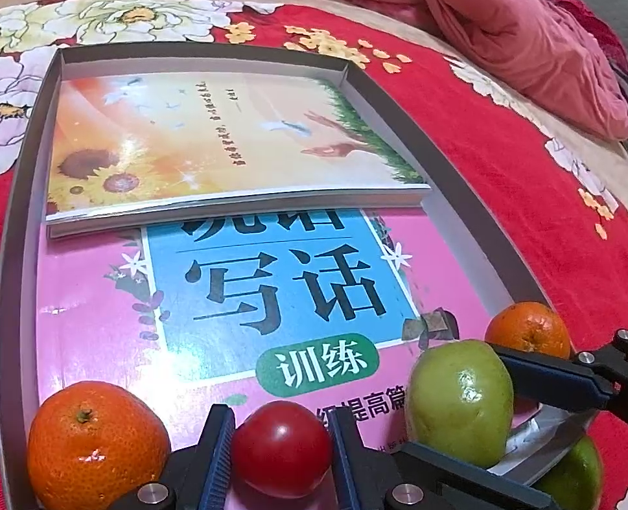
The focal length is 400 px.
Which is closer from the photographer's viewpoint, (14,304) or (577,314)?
(14,304)

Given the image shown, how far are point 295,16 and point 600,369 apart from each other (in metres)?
0.427

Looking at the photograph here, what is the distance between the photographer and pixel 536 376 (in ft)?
0.416

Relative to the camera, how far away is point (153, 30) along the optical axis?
0.966ft

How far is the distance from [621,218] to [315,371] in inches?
16.20

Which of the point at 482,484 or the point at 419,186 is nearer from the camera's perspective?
the point at 482,484

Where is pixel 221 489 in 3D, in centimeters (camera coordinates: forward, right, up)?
(8.7, -2.3, -5.9)

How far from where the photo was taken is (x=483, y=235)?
213mm

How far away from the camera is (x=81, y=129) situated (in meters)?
0.181

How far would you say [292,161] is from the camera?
0.210 m

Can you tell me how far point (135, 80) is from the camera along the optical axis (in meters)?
0.227

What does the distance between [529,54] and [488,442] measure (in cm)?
65.6

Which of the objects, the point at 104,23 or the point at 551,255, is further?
the point at 104,23

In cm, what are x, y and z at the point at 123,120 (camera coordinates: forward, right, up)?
(19.5, -10.3, 7.8)

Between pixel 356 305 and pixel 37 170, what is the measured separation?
0.514 ft

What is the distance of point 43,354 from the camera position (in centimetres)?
11.2

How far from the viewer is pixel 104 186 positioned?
6.15 inches

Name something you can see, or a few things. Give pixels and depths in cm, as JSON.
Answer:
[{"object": "sunflower-cover book", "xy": [215, 144], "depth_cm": 20.2}, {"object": "red tomato", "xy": [284, 447], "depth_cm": 9.7}, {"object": "shallow grey tray", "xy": [11, 233], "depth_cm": 11.1}, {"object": "pink workbook", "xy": [98, 338], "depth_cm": 12.4}]
